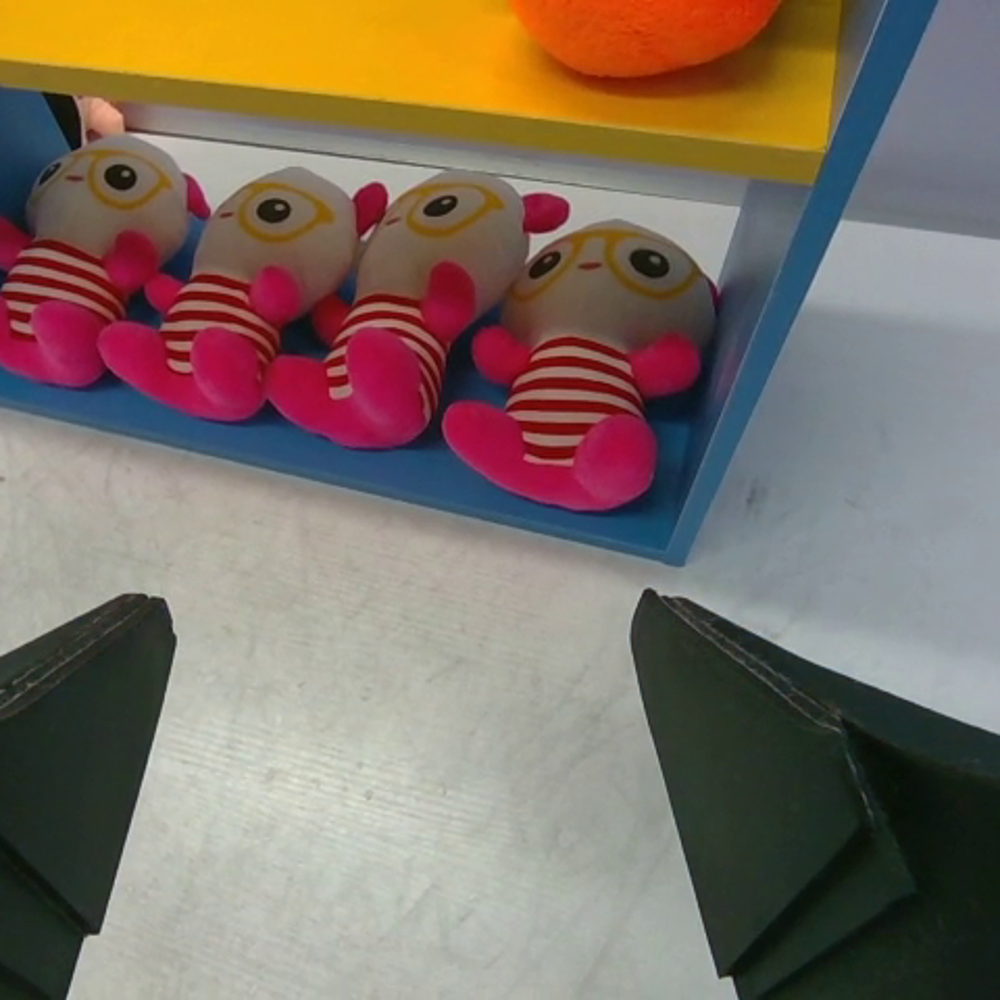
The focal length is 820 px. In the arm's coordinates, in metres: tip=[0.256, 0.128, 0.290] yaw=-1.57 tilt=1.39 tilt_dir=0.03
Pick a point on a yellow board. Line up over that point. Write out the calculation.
Yellow board: at (421, 67)
Where the gripper would land: (468, 829)
Error right in the image: about 0.006 m (measured parallel to the ground, though from here the point appears left of the landing spot)
Error up in the image: about 0.201 m
Image right, in the arm's axes = (cos(yaw), sin(yaw)) = (cos(-1.57), sin(-1.57)) = (0.001, -1.000)
Image up, in the arm's axes = (-sin(yaw), cos(yaw)) = (1.000, 0.001)
Move = error right * image right + error up * image up = 0.006 * (0.001, -1.000) + 0.201 * (1.000, 0.001) = (0.201, -0.006) m
New position = tip + move = (0.256, 0.128) + (0.201, -0.006) = (0.457, 0.122) m
Distance to move = sqrt(0.201^2 + (-0.006)^2) = 0.201 m
Lined up before the move (within 0.02 m)? 0.201 >= 0.02, so no
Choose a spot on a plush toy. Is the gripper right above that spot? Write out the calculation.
Plush toy: at (611, 311)
Where the gripper would land: (468, 829)
Error right in the image: about 0.093 m
Error up in the image: about 0.254 m
Image right, in the arm's axes = (cos(yaw), sin(yaw)) = (cos(-1.57), sin(-1.57)) = (0.001, -1.000)
Image up, in the arm's axes = (-sin(yaw), cos(yaw)) = (1.000, 0.001)
Move = error right * image right + error up * image up = 0.093 * (0.001, -1.000) + 0.254 * (1.000, 0.001) = (0.254, -0.093) m
New position = tip + move = (0.256, 0.128) + (0.254, -0.093) = (0.510, 0.035) m
Distance to move = sqrt(0.254^2 + (-0.093)^2) = 0.270 m
Lined up (within 0.02 m)? 0.270 >= 0.02, so no
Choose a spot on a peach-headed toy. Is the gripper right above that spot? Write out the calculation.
Peach-headed toy: at (278, 244)
Where the gripper would land: (468, 829)
Error right in the image: about -0.098 m
Error up in the image: about 0.319 m
Image right, in the arm's axes = (cos(yaw), sin(yaw)) = (cos(-1.57), sin(-1.57)) = (0.001, -1.000)
Image up, in the arm's axes = (-sin(yaw), cos(yaw)) = (1.000, 0.001)
Move = error right * image right + error up * image up = -0.098 * (0.001, -1.000) + 0.319 * (1.000, 0.001) = (0.319, 0.098) m
New position = tip + move = (0.256, 0.128) + (0.319, 0.098) = (0.575, 0.226) m
Distance to move = sqrt(0.319^2 + 0.098^2) = 0.334 m
Lined up (within 0.02 m)? 0.334 >= 0.02, so no
